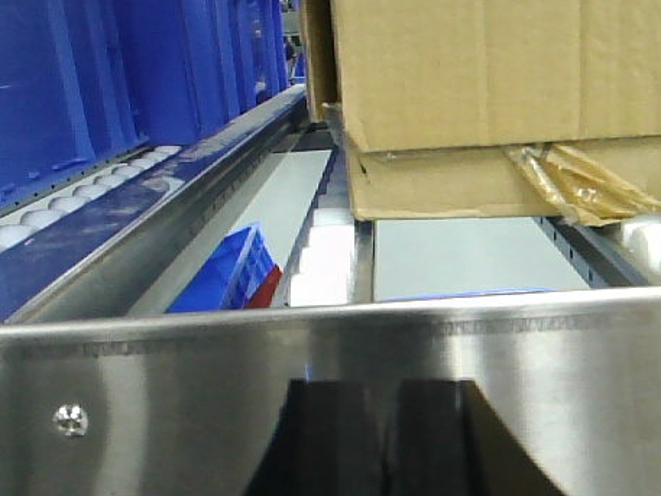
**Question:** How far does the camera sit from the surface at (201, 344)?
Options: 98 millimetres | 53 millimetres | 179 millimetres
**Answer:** 179 millimetres

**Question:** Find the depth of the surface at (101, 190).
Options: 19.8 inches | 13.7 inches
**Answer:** 19.8 inches

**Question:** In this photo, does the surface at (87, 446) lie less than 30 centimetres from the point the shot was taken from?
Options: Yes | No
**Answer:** Yes

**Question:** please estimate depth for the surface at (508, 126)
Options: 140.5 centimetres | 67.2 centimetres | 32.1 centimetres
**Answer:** 32.1 centimetres

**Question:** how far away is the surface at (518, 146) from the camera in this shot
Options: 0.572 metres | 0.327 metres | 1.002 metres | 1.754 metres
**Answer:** 0.327 metres

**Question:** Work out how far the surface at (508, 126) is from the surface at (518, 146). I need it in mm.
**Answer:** 12 millimetres

